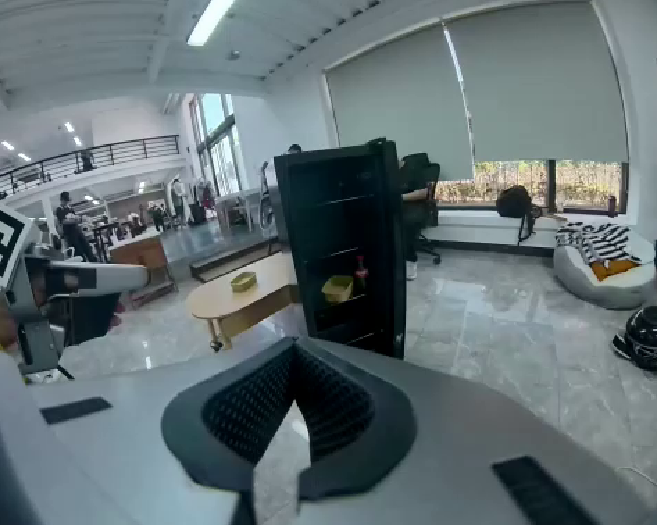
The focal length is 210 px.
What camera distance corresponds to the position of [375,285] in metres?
0.877

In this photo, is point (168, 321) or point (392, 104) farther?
point (392, 104)

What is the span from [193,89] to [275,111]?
4.370ft

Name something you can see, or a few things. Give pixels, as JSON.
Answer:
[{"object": "fridge", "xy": [341, 245]}]

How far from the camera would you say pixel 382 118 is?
216.5 centimetres

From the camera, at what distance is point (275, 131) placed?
9.816 ft

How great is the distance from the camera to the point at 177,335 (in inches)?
53.62

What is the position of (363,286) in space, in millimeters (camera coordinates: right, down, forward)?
(147, 103, 897)

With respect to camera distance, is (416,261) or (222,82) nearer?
(416,261)

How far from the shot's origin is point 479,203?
2.047 metres

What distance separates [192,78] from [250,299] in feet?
10.362

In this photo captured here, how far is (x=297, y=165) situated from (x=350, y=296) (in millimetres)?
561

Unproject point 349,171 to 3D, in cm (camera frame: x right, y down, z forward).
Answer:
(8.3, -33.6, 73.9)

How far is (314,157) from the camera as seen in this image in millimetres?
564

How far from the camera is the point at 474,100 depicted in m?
1.554

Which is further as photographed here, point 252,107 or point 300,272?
point 252,107

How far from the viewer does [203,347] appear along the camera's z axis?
124.4 cm

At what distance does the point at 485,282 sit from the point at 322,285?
1432mm
